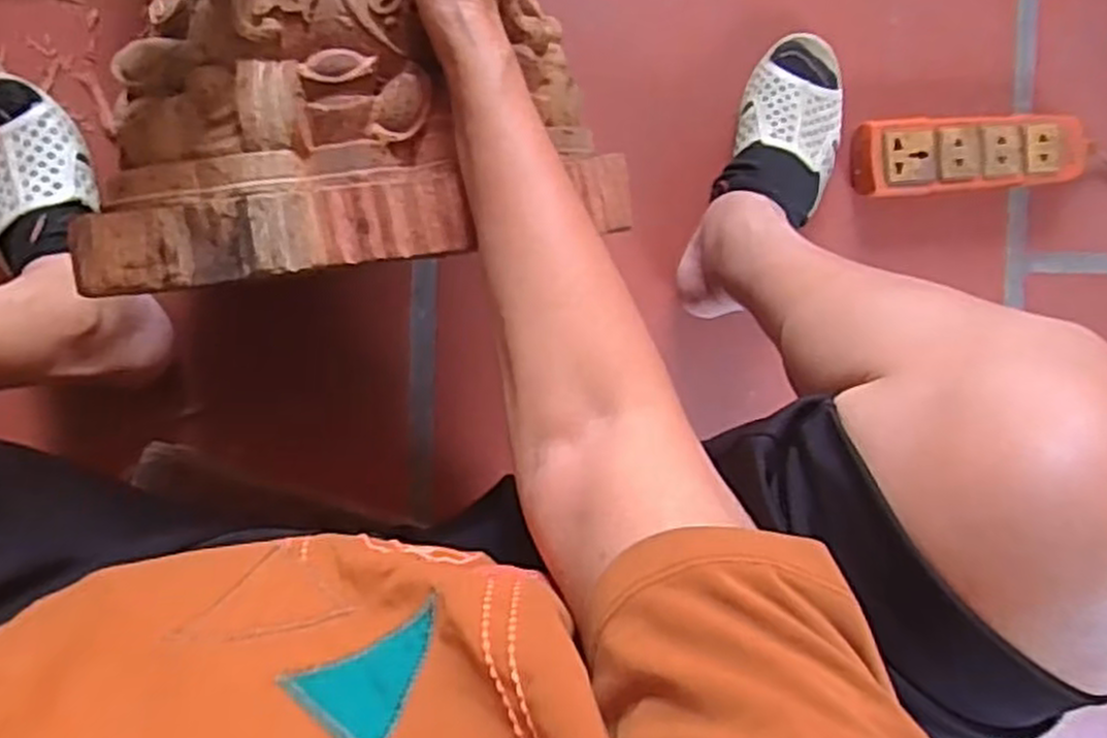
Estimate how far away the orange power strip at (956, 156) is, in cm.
69.0
